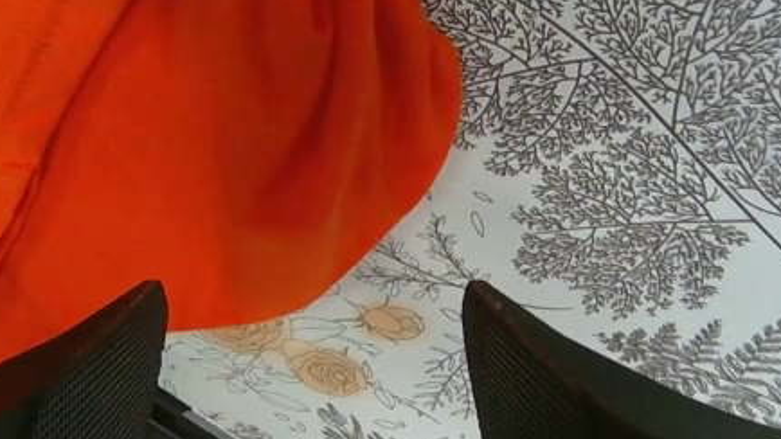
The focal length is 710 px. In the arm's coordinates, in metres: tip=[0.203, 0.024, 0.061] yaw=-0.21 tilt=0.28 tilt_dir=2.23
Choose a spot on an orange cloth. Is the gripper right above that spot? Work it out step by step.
Orange cloth: pixel (105, 0)
Spot straight below the gripper: (342, 199)
Offset right in the image ~ -0.056 m
Offset up in the image ~ 0.043 m
Image right, in the arm's axes = (cos(yaw), sin(yaw)) = (cos(-0.21), sin(-0.21)) = (0.978, -0.208)
Image up, in the arm's axes = (-sin(yaw), cos(yaw)) = (0.208, 0.978)
Move = offset right * image right + offset up * image up = -0.056 * (0.978, -0.208) + 0.043 * (0.208, 0.978) = (-0.046, 0.054) m
New position = tip + move = (0.203, 0.024) + (-0.046, 0.054) = (0.157, 0.078) m
Distance to move = sqrt((-0.046)**2 + 0.054**2) = 0.071 m
Lined up (within 0.02 m)? 0.071 >= 0.02, so no
